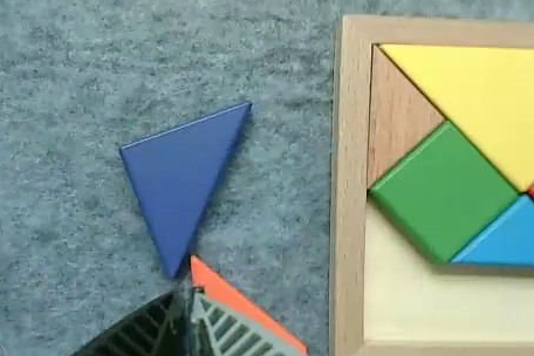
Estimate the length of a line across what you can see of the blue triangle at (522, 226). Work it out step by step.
True size: about 2.3 cm
Opposite edges: (521, 265), (524, 195)
Size in pixels = sqrt((524 - 521)^2 + (265 - 195)^2) = 70 px
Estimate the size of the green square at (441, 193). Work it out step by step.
True size: about 3.6 cm
Opposite edges: (402, 230), (483, 155)
Size in pixels = sqrt((483 - 402)^2 + (230 - 155)^2) = 110 px
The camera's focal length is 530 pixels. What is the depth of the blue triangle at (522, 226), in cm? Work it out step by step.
Distance = focal length * true size / size in pixels = 530 * 2.3 / 70 = 17.4 cm
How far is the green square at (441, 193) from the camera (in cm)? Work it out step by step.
Distance = focal length * true size / size in pixels = 530 * 3.6 / 110 = 17.3 cm
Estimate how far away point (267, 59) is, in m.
0.184
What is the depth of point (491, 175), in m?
0.173
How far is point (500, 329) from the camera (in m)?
0.180
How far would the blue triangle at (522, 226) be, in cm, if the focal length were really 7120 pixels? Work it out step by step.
Distance = focal length * true size / size in pixels = 7120 * 2.3 / 70 = 233.9 cm
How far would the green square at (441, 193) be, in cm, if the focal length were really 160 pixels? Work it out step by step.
Distance = focal length * true size / size in pixels = 160 * 3.6 / 110 = 5.2 cm
